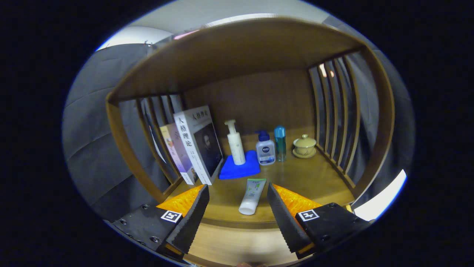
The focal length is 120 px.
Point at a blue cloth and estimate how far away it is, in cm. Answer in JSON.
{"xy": [232, 171], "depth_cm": 37.4}
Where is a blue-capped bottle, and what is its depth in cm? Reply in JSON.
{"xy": [280, 134], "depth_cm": 36.3}
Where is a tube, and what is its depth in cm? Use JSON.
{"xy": [256, 184], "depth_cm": 31.0}
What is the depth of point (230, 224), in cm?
20.0
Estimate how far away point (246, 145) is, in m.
0.505
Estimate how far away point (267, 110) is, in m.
0.437
